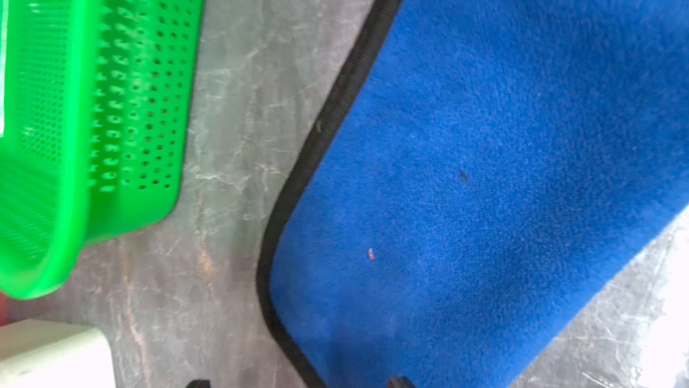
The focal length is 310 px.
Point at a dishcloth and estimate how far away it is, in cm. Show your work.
Pixel: (508, 156)
Edge pixels: (367, 17), (622, 268)
Span in the image = √((622 - 367)² + (268 - 17)²) = 358 px
Physical span ≈ 15.5 cm
Distance from the camera = focal length · physical span / span in the image = 310 · 15.5 / 358 = 13.4 cm
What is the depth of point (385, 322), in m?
0.169
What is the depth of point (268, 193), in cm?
20.5
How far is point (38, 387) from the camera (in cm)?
24.9
